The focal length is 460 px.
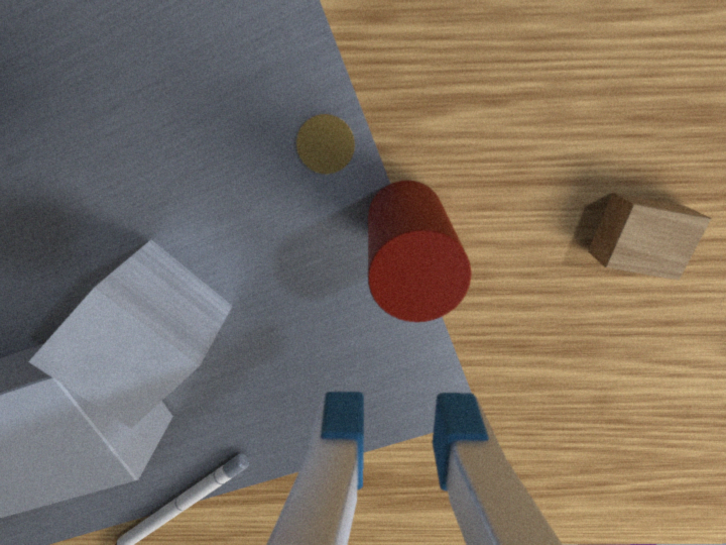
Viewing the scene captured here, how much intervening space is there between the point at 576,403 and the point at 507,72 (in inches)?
6.72

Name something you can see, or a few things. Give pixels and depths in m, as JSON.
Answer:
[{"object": "block", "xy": [135, 335], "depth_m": 0.173}, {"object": "pen", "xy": [186, 500], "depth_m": 0.267}, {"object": "box", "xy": [63, 440], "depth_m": 0.201}, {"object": "coin", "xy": [326, 143], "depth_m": 0.186}, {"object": "cylinder", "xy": [414, 254], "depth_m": 0.142}]

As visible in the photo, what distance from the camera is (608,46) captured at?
172mm

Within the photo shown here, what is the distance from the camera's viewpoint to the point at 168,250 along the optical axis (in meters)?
0.209

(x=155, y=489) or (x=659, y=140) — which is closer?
(x=659, y=140)

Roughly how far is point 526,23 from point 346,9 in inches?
2.62

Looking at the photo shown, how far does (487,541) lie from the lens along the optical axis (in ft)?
0.277

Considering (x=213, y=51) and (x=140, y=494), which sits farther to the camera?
(x=140, y=494)

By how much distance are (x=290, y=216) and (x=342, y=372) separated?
87 millimetres

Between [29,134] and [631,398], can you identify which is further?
[631,398]

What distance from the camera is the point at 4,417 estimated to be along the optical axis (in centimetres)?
19.6

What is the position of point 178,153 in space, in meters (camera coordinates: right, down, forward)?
(-0.076, -0.049, 0.190)

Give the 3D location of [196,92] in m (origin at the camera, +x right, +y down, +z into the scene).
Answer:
(-0.065, -0.070, 0.180)

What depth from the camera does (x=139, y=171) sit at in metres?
0.194

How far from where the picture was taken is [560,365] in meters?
0.234

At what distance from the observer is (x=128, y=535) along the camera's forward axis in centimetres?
28.3

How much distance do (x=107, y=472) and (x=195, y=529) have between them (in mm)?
108

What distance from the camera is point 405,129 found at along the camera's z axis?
18.6cm
